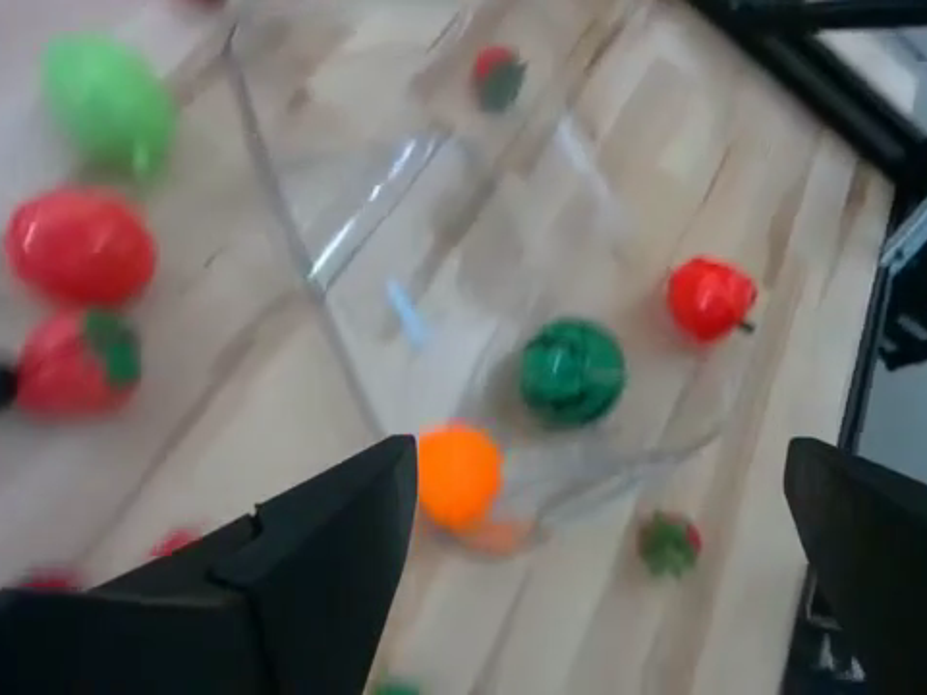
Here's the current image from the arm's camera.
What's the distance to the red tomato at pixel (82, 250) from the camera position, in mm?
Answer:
The red tomato at pixel (82, 250) sits about 265 mm away.
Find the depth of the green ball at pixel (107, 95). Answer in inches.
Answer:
I'd estimate 11.1 in.
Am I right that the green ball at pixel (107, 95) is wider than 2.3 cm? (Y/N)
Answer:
Y
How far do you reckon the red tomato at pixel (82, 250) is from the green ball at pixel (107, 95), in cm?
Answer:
My estimate is 7.6 cm.
